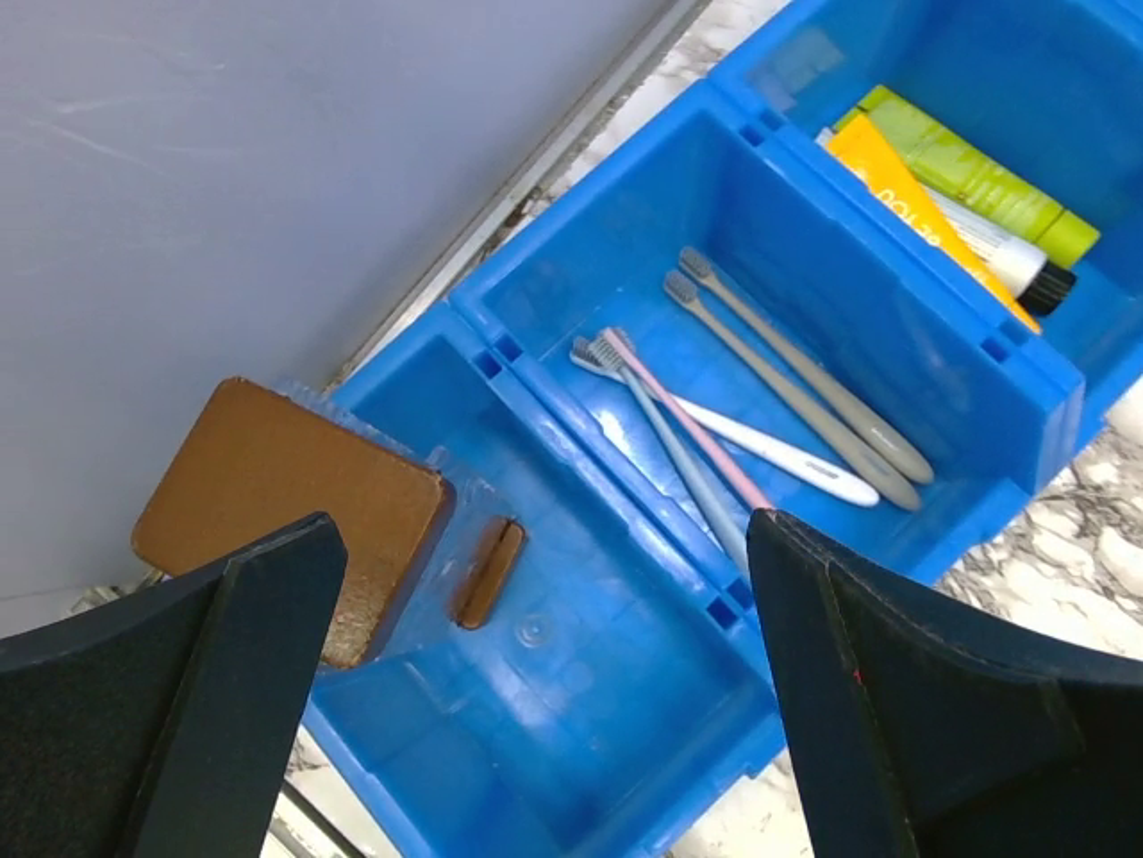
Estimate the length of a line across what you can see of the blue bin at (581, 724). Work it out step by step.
Actual size ≈ 15.0 cm
Opposite edges: (354, 788), (628, 496)
Size in pixels = √((628 - 354)² + (788 - 496)²) = 400 px
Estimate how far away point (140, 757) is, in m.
0.080
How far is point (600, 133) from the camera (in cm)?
44.2
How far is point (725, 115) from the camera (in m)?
0.305
